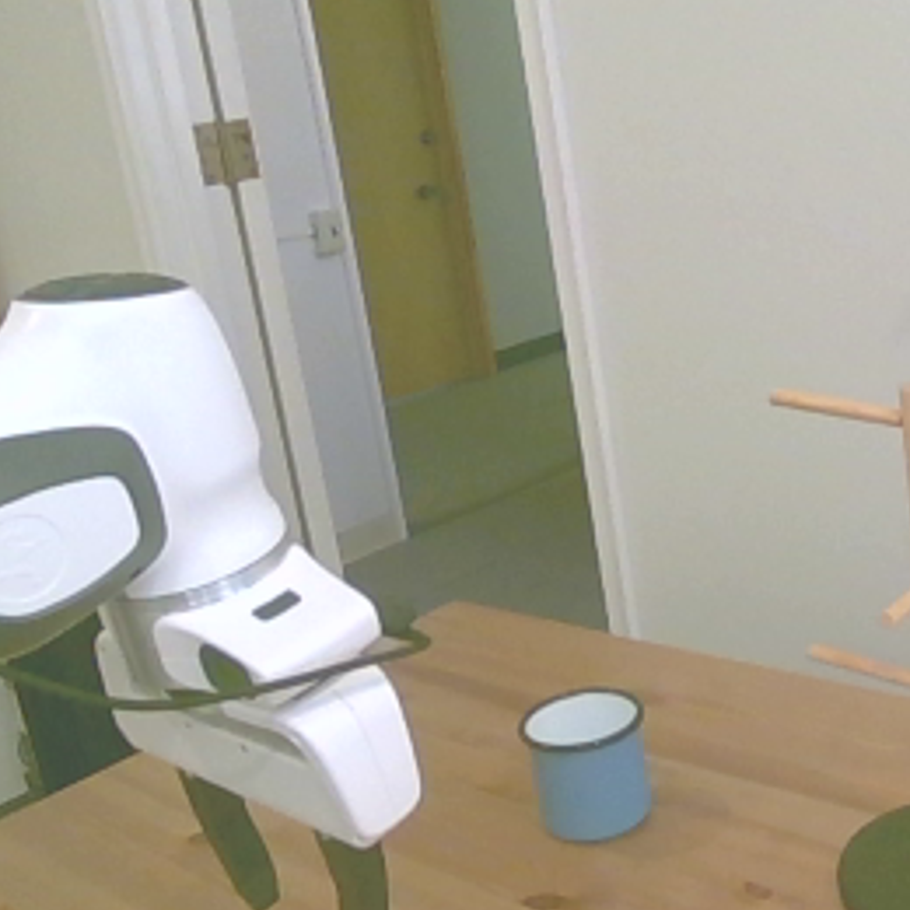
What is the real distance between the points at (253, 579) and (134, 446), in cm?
8.7
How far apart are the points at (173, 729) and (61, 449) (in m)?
0.20
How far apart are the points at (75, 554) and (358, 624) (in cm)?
12.3
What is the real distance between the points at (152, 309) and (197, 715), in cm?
20.7
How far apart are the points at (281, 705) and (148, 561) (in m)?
0.08
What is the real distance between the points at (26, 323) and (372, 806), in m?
0.25
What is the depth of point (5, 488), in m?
0.51
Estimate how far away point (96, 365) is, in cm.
55.2
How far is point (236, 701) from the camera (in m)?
0.60
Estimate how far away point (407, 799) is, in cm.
61.8
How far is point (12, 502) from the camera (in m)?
0.51
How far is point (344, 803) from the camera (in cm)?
59.7
